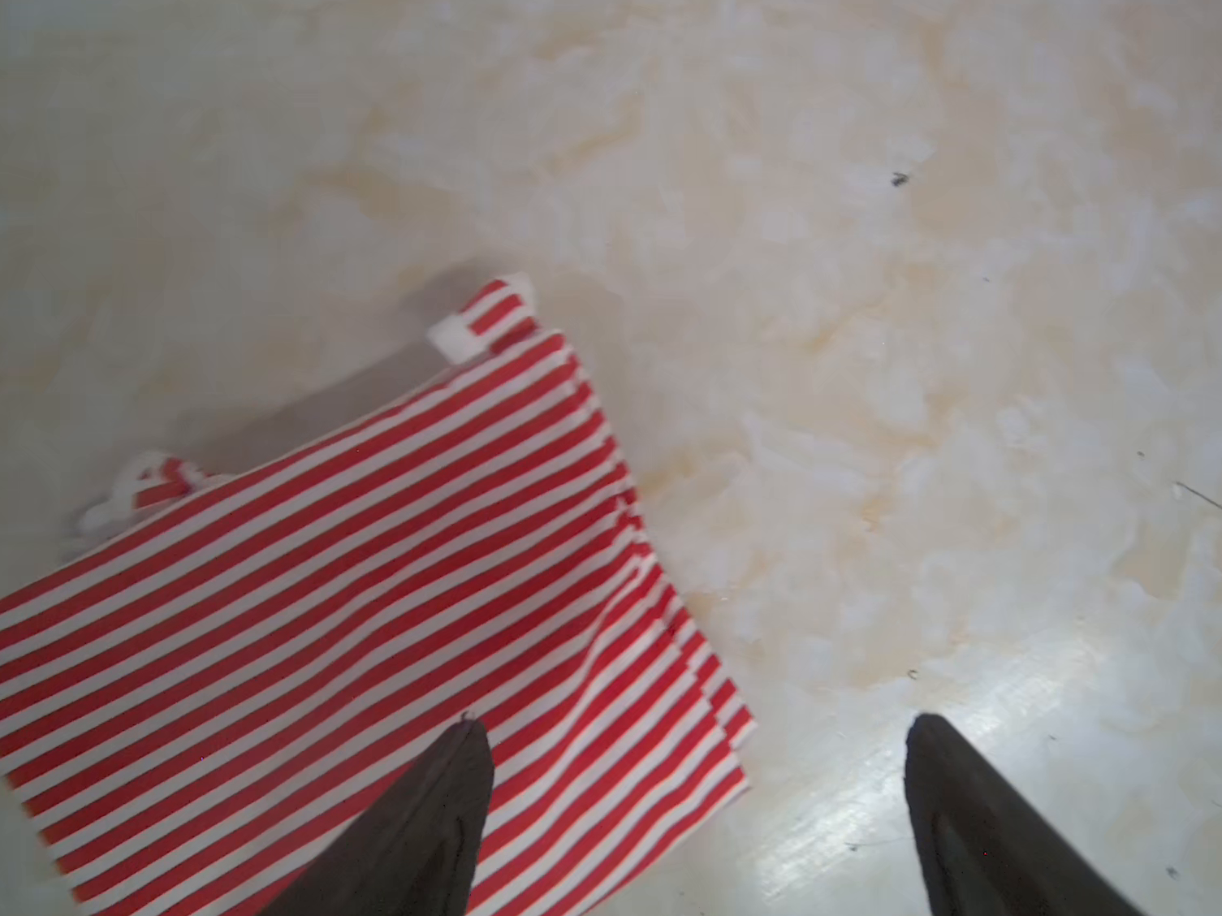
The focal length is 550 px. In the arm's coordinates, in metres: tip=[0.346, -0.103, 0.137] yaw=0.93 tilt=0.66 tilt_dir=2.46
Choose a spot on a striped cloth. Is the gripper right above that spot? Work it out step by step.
Striped cloth: pixel (209, 686)
Where the gripper would land: (674, 664)
Gap right in the picture ≈ -0.150 m
Gap up in the picture ≈ -0.003 m
Picture right, in the arm's axes = (cos(yaw), sin(yaw)) = (cos(0.93), sin(0.93)) = (0.598, 0.802)
Picture up, in the arm's axes = (-sin(yaw), cos(yaw)) = (-0.802, 0.598)
Move = gap right * picture right + gap up * picture up = -0.150 * (0.598, 0.802) + (-0.003) * (-0.802, 0.598) = (-0.087, -0.122) m
Target = tip + move = (0.346, -0.103) + (-0.087, -0.122) = (0.259, -0.225) m
Distance to move = sqrt((-0.087)^2 + (-0.122)^2) = 0.150 m
Lined up (within 0.02 m)? 0.150 >= 0.02, so no
